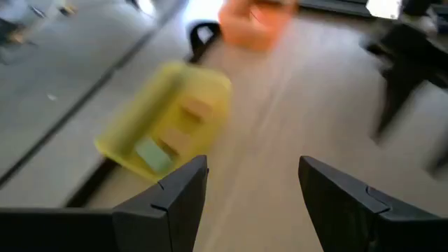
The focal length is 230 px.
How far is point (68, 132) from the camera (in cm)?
151.5
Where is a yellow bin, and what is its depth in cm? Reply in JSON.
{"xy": [164, 130], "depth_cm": 37.8}
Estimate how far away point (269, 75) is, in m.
0.43
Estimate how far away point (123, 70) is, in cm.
180.3
